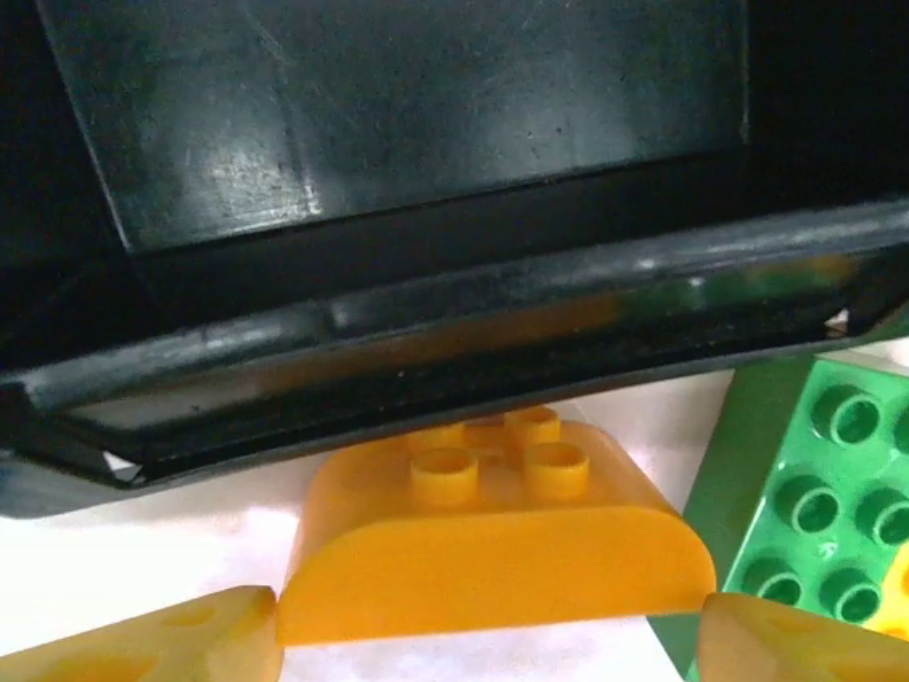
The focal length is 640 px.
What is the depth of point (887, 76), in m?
0.073
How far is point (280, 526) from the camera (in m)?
0.113
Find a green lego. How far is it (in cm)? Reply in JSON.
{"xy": [829, 446], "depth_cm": 10.4}
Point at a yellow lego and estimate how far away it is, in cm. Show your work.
Location: (518, 518)
Edges: (298, 536), (666, 504)
Apparent span = √((666 - 298)² + (536 - 504)²) = 369 px
Real span ≈ 5.3 cm
Depth = focal length × real span / apparent span = 640 × 5.3 / 369 = 9.2 cm
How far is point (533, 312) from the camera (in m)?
0.062
